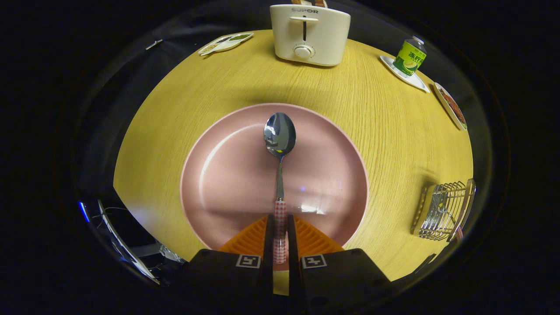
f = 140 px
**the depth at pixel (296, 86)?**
Its depth is about 192 millimetres.

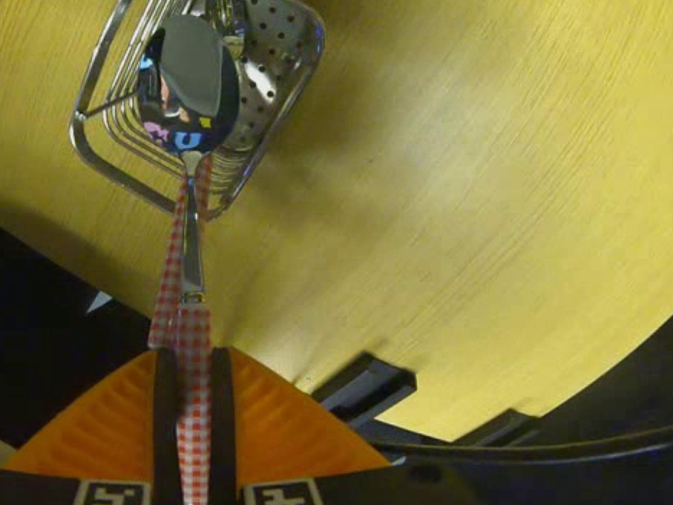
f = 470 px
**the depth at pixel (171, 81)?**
Its depth is about 143 millimetres.

